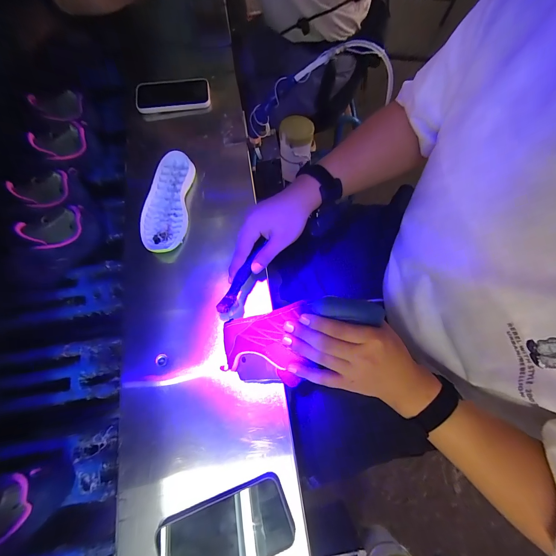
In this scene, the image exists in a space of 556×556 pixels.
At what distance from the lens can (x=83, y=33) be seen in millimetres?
666

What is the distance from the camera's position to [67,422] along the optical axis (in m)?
0.441

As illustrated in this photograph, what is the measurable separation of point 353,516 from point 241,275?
1.026m

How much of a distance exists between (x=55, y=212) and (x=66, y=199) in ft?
0.239

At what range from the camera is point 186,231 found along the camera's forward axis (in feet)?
1.622

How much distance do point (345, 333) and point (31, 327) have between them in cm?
54.0

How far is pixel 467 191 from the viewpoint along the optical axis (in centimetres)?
28.1

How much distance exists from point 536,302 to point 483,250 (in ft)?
0.215

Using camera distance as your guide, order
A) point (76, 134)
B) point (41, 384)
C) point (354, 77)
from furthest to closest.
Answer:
point (354, 77)
point (76, 134)
point (41, 384)

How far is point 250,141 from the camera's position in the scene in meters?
0.561

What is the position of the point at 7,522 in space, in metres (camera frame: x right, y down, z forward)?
(-0.335, 0.302, 0.345)

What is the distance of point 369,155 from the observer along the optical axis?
42.8 cm

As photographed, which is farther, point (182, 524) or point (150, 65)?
point (150, 65)

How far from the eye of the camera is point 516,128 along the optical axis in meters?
0.233

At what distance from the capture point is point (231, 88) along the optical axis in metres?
0.728

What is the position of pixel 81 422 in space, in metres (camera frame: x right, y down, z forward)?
(-0.310, 0.229, 0.440)

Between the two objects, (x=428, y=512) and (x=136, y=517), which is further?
(x=428, y=512)

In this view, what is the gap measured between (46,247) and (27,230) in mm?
35

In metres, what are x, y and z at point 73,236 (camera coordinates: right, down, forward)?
(-0.353, -0.072, 0.480)

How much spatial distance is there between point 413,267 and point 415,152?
185mm

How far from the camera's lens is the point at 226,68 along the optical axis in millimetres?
687

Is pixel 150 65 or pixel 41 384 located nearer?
pixel 41 384

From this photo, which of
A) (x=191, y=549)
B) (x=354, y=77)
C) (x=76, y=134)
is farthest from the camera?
(x=354, y=77)
